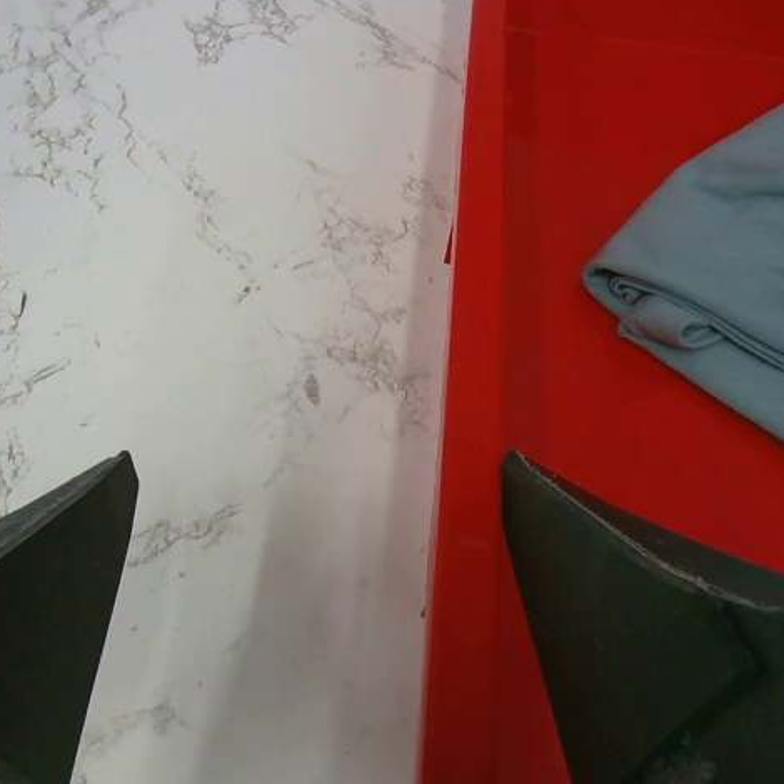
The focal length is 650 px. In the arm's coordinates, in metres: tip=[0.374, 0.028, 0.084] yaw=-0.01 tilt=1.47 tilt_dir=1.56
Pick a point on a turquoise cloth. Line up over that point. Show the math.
Turquoise cloth: pixel (733, 274)
Spot straight below the gripper: (309, 581)
Error right in the picture ≈ 0.163 m
Error up in the picture ≈ 0.109 m
Picture right, in the arm's axes = (cos(yaw), sin(yaw)) = (cos(-0.01), sin(-0.01)) = (1.000, -0.010)
Picture up, in the arm's axes = (-sin(yaw), cos(yaw)) = (0.010, 1.000)
Move = error right × picture right + error up × picture up = 0.163 × (1.000, -0.010) + 0.109 × (0.010, 1.000) = (0.164, 0.107) m
Goal = tip + move = (0.374, 0.028) + (0.164, 0.107) = (0.538, 0.135) m
Length of the move = √(0.164² + 0.107²) = 0.196 m
Lined up before moving (within 0.02 m)? 0.196 ≥ 0.02, so no
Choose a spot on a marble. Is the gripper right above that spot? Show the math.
Marble: pixel (105, 217)
Spot straight below the gripper: (309, 581)
Error right in the picture ≈ -0.093 m
Error up in the picture ≈ 0.165 m
Picture right, in the arm's axes = (cos(yaw), sin(yaw)) = (cos(-0.01), sin(-0.01)) = (1.000, -0.010)
Picture up, in the arm's axes = (-sin(yaw), cos(yaw)) = (0.010, 1.000)
Move = error right × picture right + error up × picture up = -0.093 × (1.000, -0.010) + 0.165 × (0.010, 1.000) = (-0.091, 0.166) m
Goal = tip + move = (0.374, 0.028) + (-0.091, 0.166) = (0.283, 0.194) m
Length of the move = √((-0.091)² + 0.166²) = 0.189 m
Lined up (within 0.02 m)? 0.189 ≥ 0.02, so no
